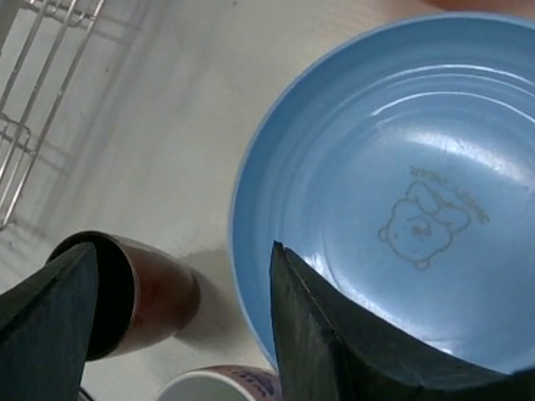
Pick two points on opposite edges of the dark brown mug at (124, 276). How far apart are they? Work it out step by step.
Real span ≈ 6.4 cm
Opposite edges: (107, 234), (152, 343)
Apparent span = √((152 - 107)² + (343 - 234)²) = 118 px
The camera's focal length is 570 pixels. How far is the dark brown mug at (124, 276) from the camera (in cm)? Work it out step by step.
Depth = focal length · real span / apparent span = 570 · 6.4 / 118 = 30.9 cm
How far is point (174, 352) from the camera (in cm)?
36.0
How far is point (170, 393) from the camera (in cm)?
26.0
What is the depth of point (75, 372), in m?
0.12
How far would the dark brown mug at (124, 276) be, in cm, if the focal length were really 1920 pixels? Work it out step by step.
Depth = focal length · real span / apparent span = 1920 · 6.4 / 118 = 104.1 cm
